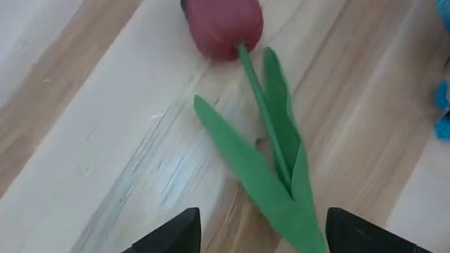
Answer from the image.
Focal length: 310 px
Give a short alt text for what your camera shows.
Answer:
Dark red tulip on a wood-grain surface
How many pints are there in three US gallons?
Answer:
24 pints
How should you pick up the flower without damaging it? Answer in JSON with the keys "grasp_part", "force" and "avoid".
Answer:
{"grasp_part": "stem", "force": "gentle", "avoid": "squeezing the bloom or bending the leaves"}
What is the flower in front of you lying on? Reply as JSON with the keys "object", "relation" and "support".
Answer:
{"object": "flower", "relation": "on", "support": "wood-grain surface"}
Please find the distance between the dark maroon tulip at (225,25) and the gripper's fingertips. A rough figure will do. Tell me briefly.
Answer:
0.10 metres from the fingertips.
